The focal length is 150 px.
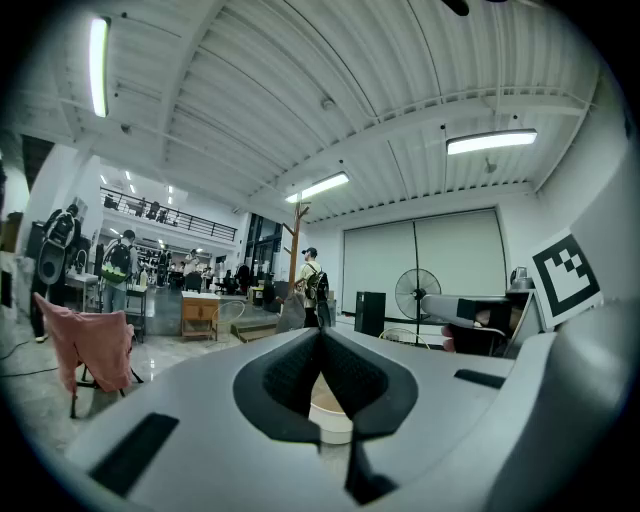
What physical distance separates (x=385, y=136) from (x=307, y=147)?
116.9cm

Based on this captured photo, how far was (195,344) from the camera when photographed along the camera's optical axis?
2.04 metres

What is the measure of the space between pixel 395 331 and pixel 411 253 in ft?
6.16

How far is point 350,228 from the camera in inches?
172.49

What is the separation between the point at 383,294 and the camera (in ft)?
9.00

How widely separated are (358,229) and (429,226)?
191.1cm

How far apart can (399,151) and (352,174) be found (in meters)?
0.95

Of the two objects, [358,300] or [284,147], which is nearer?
[284,147]

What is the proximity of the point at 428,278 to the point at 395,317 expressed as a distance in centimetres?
158.0

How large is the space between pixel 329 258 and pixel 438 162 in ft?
11.68

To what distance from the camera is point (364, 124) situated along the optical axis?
63.79 inches

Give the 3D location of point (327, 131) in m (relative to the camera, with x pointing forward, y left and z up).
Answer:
(1.782, -0.103, 1.725)

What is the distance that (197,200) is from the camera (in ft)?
19.13

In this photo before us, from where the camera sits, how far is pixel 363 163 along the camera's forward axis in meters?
2.35

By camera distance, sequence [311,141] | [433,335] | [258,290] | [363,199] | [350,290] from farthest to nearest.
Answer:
1. [258,290]
2. [350,290]
3. [363,199]
4. [433,335]
5. [311,141]

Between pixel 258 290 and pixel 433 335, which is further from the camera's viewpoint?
pixel 258 290

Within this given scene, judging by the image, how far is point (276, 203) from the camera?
152.20 inches

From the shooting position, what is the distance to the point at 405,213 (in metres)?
3.37

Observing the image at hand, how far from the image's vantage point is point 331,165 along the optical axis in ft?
8.06

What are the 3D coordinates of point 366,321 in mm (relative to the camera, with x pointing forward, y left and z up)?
(2628, -864, -1255)

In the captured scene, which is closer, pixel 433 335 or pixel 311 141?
pixel 311 141

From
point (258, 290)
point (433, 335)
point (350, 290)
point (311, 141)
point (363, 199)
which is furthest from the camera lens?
point (258, 290)

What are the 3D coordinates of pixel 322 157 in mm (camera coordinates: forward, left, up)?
(2194, -37, 1560)
